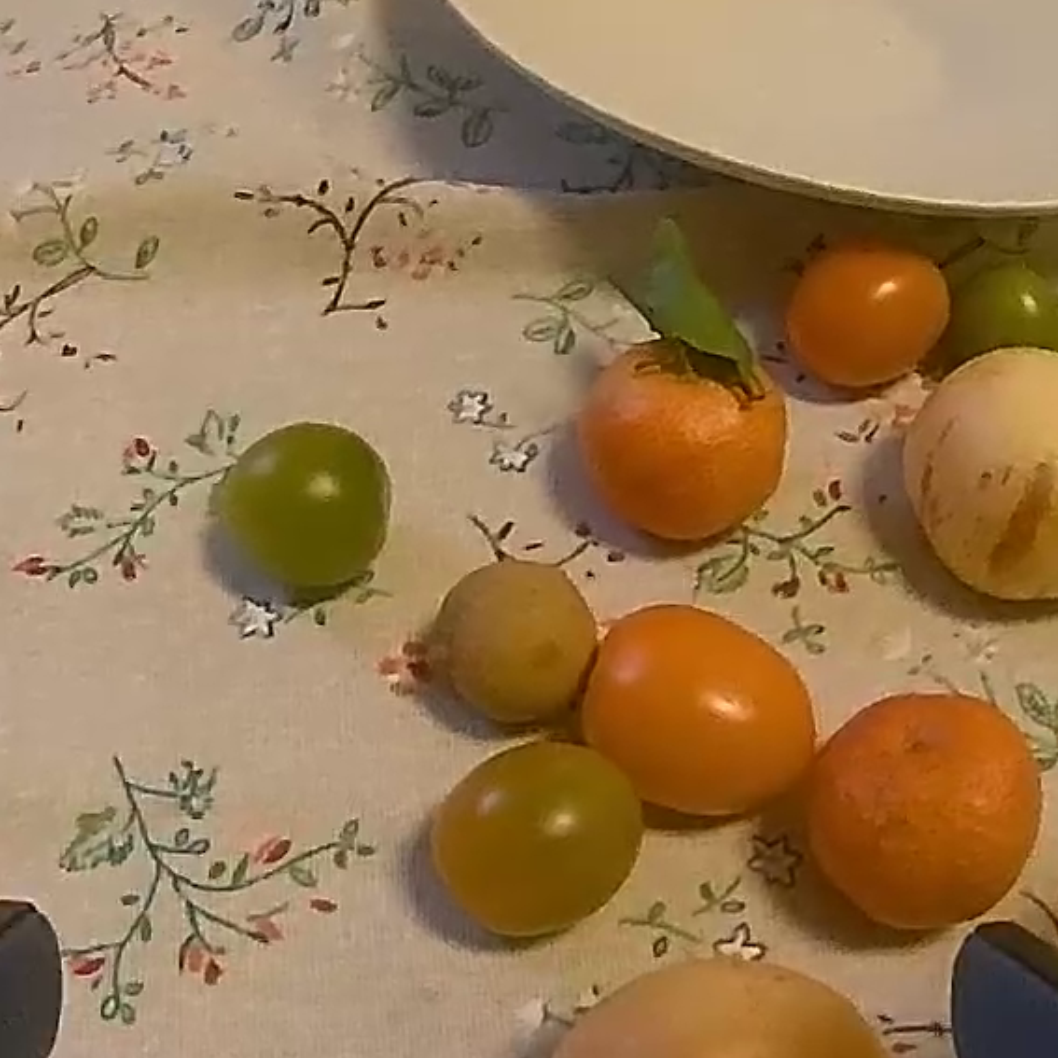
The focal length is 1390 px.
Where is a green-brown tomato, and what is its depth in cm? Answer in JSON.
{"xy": [536, 836], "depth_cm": 20.3}
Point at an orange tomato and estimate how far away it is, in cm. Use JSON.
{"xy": [700, 706], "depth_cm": 21.4}
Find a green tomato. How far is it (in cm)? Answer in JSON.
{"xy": [303, 501], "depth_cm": 23.8}
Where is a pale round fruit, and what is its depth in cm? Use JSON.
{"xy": [1036, 478], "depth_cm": 23.1}
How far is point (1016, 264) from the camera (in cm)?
27.6
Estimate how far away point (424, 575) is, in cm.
25.6
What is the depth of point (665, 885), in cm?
22.1
